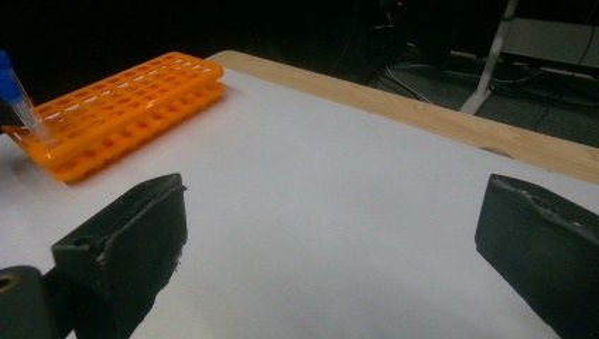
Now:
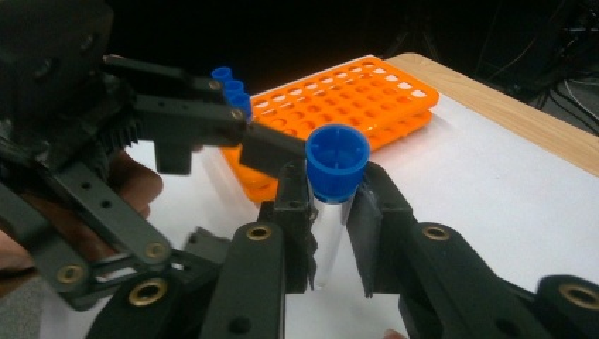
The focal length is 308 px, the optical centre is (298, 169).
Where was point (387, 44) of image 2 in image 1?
hidden
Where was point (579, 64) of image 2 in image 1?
[392, 53]
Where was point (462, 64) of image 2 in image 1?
[306, 65]
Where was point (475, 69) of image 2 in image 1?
[317, 68]
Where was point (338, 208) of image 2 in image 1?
out of view
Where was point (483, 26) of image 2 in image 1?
[311, 31]
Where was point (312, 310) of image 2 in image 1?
hidden
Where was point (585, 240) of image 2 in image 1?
[324, 140]
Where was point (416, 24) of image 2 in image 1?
[258, 37]
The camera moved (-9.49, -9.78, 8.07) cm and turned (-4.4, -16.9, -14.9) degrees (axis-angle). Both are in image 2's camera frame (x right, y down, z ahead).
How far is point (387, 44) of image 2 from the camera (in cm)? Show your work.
In image 1: hidden, so can't triangulate
Depth by eye ≈ 145.7 cm
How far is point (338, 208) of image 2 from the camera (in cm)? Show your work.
In image 1: out of view, so can't triangulate
Depth by eye ≈ 8.0 cm
